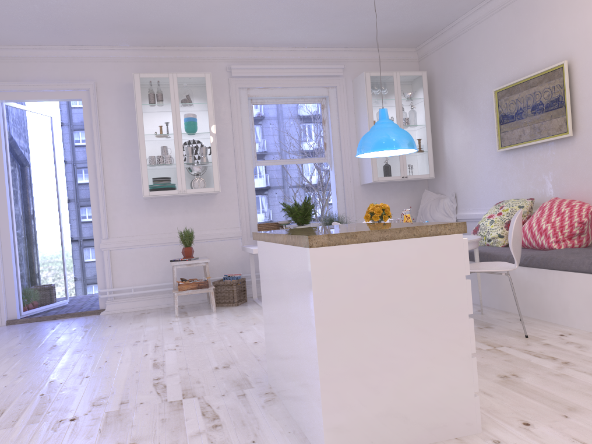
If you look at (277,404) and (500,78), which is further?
(500,78)

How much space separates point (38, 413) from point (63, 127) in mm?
7052

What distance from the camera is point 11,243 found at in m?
5.57

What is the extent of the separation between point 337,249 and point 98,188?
14.7ft

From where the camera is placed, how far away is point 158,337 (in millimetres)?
4273

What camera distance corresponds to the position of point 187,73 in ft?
18.3

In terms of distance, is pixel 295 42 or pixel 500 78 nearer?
pixel 500 78

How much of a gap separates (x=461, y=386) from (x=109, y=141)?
485cm

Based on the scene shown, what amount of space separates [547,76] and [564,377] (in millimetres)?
2919

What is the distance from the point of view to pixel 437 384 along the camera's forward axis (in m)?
2.01

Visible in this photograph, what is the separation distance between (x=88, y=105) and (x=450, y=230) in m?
4.89

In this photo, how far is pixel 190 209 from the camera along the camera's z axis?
596 cm

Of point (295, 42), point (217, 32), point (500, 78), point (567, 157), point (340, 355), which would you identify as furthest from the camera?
point (295, 42)

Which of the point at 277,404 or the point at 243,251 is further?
the point at 243,251

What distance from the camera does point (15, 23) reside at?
16.0 feet

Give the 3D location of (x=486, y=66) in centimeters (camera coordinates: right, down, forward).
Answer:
(199, -163, 539)

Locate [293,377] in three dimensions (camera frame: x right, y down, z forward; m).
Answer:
(-0.01, 0.69, 2.29)

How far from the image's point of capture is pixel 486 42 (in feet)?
17.6

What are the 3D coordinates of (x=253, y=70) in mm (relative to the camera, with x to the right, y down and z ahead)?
(-503, -1783, 6072)

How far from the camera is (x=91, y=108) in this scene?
567 cm

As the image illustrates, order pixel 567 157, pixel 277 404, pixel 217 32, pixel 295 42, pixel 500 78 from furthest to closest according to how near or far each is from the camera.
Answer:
pixel 295 42, pixel 217 32, pixel 500 78, pixel 567 157, pixel 277 404

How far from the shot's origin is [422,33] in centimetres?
607

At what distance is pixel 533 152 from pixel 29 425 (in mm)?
4515
